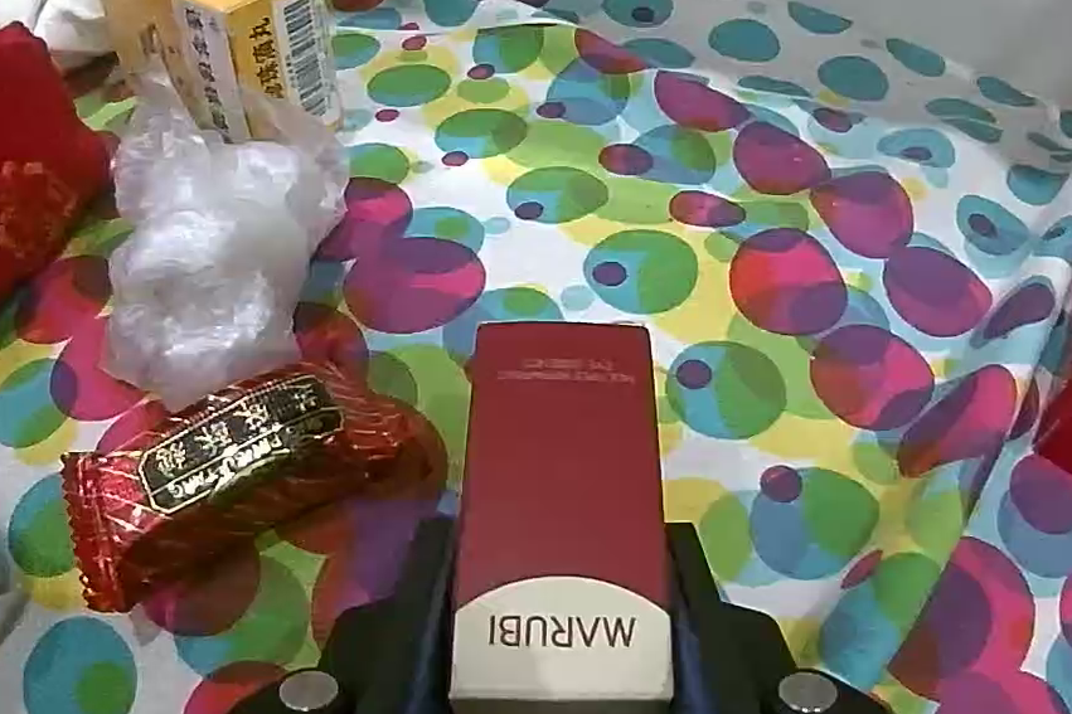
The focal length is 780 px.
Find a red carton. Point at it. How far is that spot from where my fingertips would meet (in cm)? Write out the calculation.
Where the fingertips would meet: pixel (564, 558), depth ≈ 12.9 cm
Red carton: pixel (561, 581), depth ≈ 9.8 cm
Ahead = object depth - fingertip depth = 9.8 - 12.9 = -3.1 cm
Right of the fingertips ≈ -0.1 cm
Down from the fingertips ≈ -0.6 cm
Straight-line distance = √(ahead² + right² + down²) = √((-3.1)² + (-0.1)² + (-0.6)²) = 3.2 cm
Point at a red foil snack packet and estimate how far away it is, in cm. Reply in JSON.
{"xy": [295, 438], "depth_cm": 12.2}
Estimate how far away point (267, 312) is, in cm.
13.2
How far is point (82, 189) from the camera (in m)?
0.171
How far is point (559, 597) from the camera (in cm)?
9.7
